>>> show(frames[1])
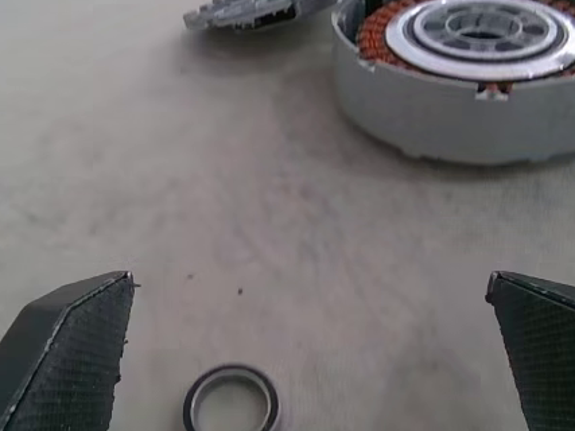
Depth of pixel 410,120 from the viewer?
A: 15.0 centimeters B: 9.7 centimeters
A: 15.0 centimeters
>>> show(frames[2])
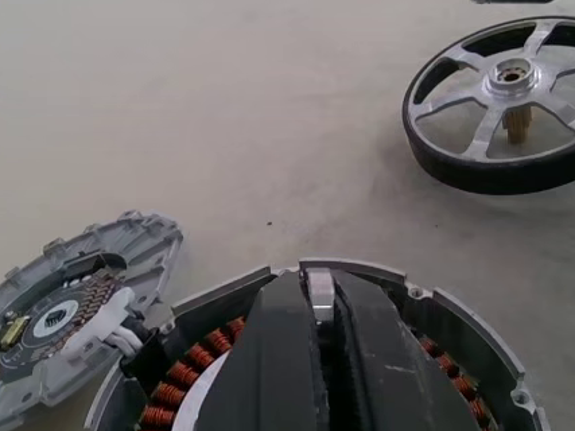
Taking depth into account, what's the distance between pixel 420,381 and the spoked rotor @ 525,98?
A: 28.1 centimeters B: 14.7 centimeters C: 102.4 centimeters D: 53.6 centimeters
B: 14.7 centimeters
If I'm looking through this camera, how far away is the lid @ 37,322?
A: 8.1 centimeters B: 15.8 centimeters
B: 15.8 centimeters
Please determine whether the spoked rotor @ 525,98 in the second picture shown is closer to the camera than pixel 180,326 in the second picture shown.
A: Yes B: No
B: No
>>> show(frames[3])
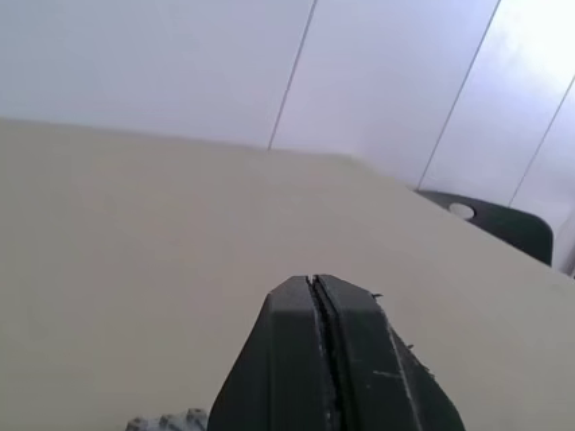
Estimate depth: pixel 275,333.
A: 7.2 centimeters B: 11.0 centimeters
A: 7.2 centimeters
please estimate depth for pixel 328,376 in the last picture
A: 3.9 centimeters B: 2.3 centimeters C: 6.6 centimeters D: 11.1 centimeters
C: 6.6 centimeters
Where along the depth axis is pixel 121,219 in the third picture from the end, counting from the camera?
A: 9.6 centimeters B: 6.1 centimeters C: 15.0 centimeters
C: 15.0 centimeters
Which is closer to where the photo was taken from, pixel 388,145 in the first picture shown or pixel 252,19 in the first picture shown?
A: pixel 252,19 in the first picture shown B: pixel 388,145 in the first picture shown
B: pixel 388,145 in the first picture shown
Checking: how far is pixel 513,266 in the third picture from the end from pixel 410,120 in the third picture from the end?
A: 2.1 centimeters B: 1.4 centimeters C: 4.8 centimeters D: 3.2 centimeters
C: 4.8 centimeters
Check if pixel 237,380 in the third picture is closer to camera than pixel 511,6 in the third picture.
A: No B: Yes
B: Yes
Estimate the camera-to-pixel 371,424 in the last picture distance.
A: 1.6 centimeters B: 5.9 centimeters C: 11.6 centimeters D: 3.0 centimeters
B: 5.9 centimeters
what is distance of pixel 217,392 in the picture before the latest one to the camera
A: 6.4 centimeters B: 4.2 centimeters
A: 6.4 centimeters
